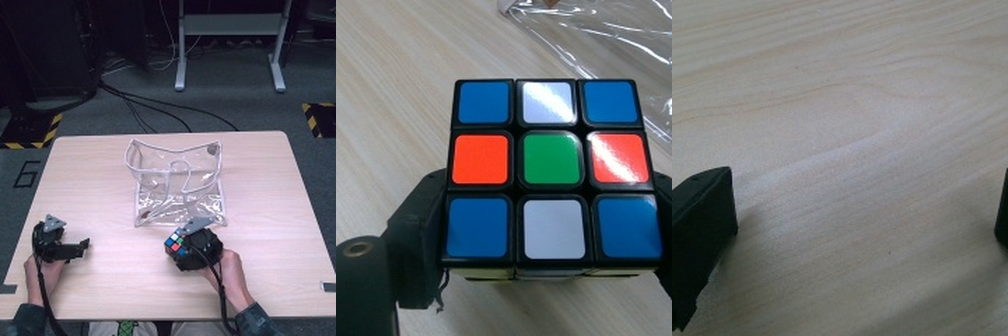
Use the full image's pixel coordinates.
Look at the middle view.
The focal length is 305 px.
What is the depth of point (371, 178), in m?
0.156
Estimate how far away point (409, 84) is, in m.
0.181
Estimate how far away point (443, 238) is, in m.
0.068
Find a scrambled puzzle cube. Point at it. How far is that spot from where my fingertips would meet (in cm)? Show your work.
Where the fingertips would meet: at (541, 185), depth ≈ 11.2 cm
Scrambled puzzle cube: at (550, 180), depth ≈ 7.1 cm
Forward = object depth - fingertip depth = 7.1 - 11.2 = -4.1 cm
Right of the fingertips ≈ -0.1 cm
Down from the fingertips ≈ -0.4 cm
Distance = √(forward² + right² + down²) = √((-4.1)² + (-0.1)² + (-0.4)²) = 4.1 cm
